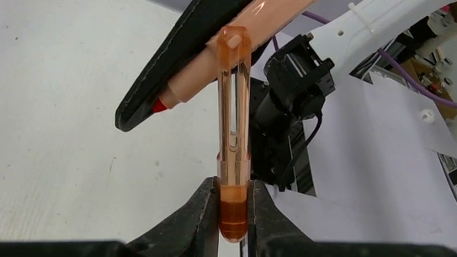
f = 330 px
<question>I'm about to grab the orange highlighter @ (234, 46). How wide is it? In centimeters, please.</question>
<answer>1.0 cm</answer>
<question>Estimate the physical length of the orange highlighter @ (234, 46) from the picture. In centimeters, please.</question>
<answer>8.2 cm</answer>
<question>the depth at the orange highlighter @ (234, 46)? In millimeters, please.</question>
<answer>107 mm</answer>
